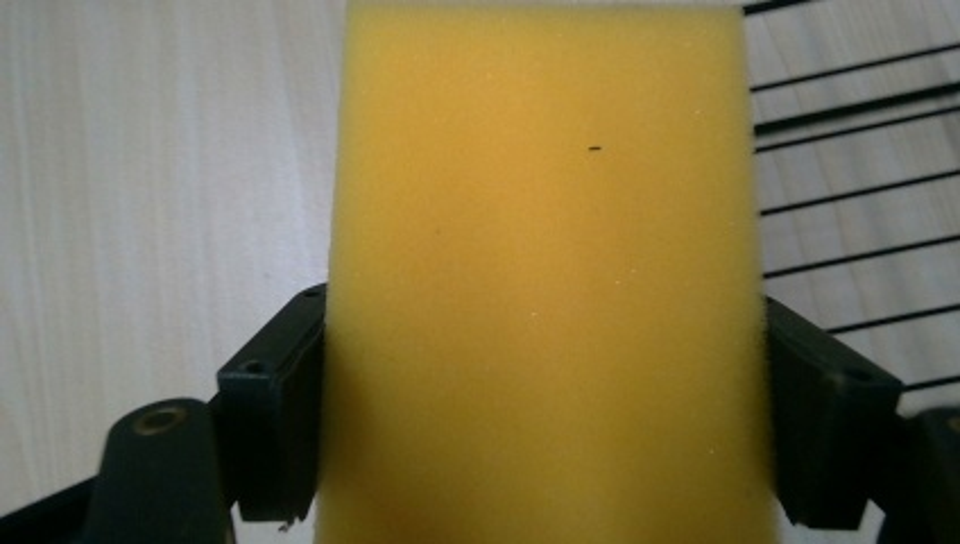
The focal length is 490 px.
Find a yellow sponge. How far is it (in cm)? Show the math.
Pixel: (544, 273)
Edge pixels: (331, 272), (759, 272)
Span in pixels = 759 - 331 = 428 px
Physical span ≈ 6.8 cm
Distance = focal length * physical span / span in pixels = 490 * 6.8 / 428 = 7.8 cm
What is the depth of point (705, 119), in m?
0.078
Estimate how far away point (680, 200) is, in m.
0.076
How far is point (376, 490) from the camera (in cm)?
7.2
